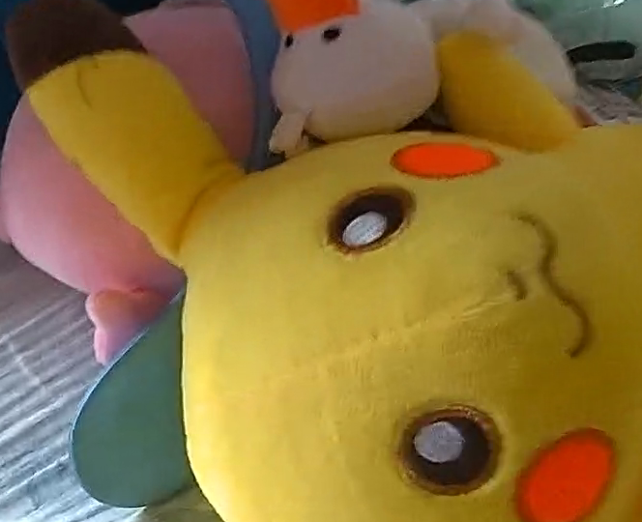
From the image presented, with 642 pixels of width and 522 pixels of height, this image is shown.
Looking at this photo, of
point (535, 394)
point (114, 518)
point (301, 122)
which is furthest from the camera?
point (114, 518)

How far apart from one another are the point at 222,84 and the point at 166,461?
134mm

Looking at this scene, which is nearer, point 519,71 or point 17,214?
point 519,71

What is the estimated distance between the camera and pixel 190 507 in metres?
0.196

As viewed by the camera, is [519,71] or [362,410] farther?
[519,71]

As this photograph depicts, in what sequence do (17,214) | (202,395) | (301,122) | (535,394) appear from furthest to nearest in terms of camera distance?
(17,214) → (301,122) → (202,395) → (535,394)

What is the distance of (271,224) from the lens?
14.2 centimetres

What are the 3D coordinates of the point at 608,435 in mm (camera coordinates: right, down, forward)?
(61, 34, 112)

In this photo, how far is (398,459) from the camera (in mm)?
113

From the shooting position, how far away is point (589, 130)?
0.581 ft

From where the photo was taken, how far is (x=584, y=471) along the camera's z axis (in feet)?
0.367

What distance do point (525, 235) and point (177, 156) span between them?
0.323 ft

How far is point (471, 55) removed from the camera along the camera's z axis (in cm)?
16.9

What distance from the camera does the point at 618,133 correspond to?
176mm

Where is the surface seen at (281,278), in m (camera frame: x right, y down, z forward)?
(-0.009, 0.004, 0.131)

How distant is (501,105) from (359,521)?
0.406 ft

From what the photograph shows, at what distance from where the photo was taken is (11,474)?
20.8 cm

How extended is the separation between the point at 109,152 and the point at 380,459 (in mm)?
113

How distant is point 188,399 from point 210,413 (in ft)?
0.042

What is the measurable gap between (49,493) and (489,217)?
189 mm

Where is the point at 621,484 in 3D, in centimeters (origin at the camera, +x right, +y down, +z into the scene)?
(6.8, 4.7, 11.5)

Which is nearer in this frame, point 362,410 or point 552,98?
point 362,410

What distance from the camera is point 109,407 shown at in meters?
0.186
